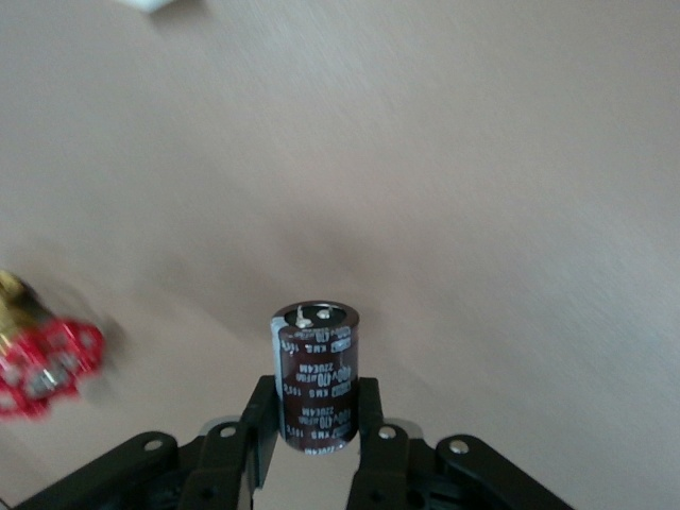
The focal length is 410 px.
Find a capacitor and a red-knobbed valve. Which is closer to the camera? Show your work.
Capacitor: at (315, 334), depth ≈ 13.0 cm
Red-knobbed valve: at (48, 351), depth ≈ 17.6 cm
Compare the depths: 13.0 < 17.6
Answer: capacitor
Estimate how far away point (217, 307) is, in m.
0.199
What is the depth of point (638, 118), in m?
0.156
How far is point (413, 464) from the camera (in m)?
0.110
